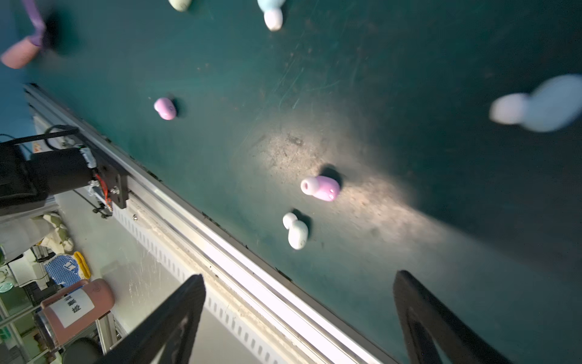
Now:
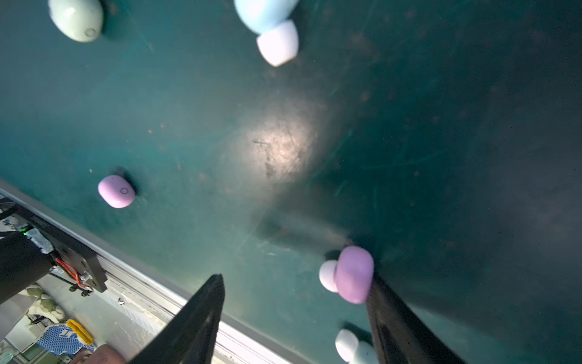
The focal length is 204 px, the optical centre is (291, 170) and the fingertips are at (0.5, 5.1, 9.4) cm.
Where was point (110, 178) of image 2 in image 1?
[163, 98]
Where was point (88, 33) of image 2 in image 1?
[182, 5]
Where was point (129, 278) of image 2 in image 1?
[147, 195]
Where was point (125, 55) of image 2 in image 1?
[196, 22]
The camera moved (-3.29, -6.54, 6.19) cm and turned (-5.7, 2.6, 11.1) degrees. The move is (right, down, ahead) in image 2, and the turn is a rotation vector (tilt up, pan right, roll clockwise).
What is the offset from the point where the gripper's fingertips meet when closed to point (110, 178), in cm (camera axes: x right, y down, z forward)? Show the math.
In image 1: (163, 98)
Lens distortion: small, but non-square pixels can throw off triangulation
Depth: about 13.1 cm
Right of the camera = (x - centre x) * depth / focal length = (110 - 291) * 13.1 / 204 = -11.6 cm
Down from the camera = (y - centre y) * depth / focal length = (178 - 170) * 13.1 / 204 = 0.5 cm
From the fingertips = (right, down, depth) - fingertips = (-11.6, 0.5, 13.1) - (0.5, 5.1, 9.4) = (-12.1, -4.6, 3.7) cm
Between the fingers? no
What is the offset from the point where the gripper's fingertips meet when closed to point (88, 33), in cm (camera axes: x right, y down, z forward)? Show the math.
In image 1: (182, 5)
Lens distortion: small, but non-square pixels can throw off triangulation
Depth: about 8.9 cm
Right of the camera: about -8.9 cm
Down from the camera: about -5.6 cm
From the fingertips = (right, down, depth) - fingertips = (-8.9, -5.6, 8.9) - (0.5, 5.1, 9.4) = (-9.4, -10.7, -0.5) cm
Between the fingers? no
